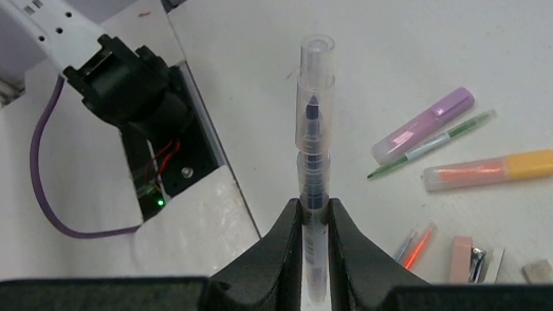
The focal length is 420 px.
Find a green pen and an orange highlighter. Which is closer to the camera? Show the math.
Green pen: at (439, 141), depth ≈ 42.3 cm
Orange highlighter: at (537, 164), depth ≈ 37.0 cm
Comparison: 37.0 < 42.3
Closer: orange highlighter
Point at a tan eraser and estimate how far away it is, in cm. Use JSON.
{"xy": [462, 247], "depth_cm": 35.3}
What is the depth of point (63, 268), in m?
0.499
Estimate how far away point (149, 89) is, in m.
0.443
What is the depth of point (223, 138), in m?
0.518
